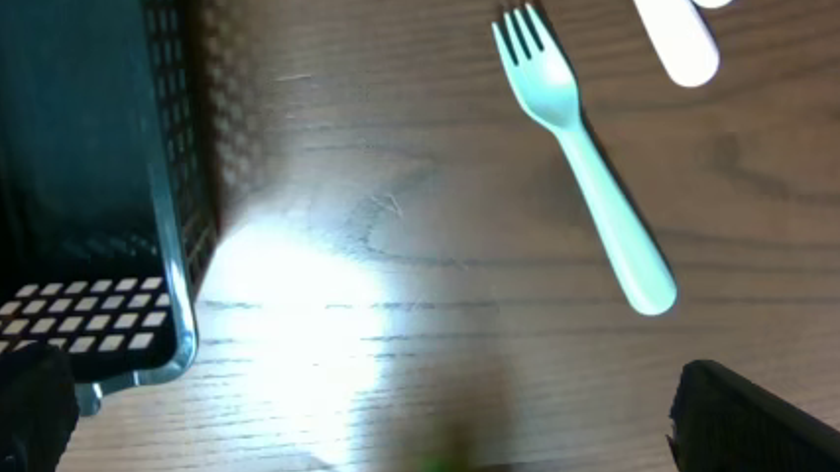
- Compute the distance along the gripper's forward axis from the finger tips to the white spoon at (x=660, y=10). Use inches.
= 7.9
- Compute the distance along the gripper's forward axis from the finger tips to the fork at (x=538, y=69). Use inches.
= 7.8
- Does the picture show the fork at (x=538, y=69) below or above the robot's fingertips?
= Above
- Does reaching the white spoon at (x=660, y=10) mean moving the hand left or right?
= right
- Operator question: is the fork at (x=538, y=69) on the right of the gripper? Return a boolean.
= True
